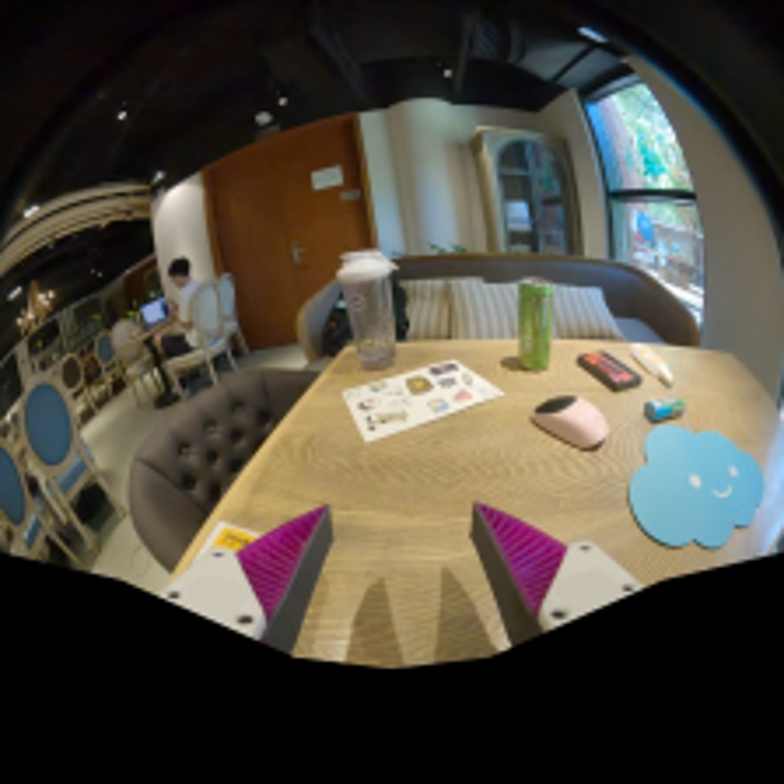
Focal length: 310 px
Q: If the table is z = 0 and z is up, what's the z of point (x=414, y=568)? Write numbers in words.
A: Zero centimetres
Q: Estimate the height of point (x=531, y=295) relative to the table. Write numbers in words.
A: Thirteen centimetres
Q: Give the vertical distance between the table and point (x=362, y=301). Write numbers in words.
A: Thirteen centimetres
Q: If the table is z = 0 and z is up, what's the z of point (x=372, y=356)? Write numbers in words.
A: Three centimetres
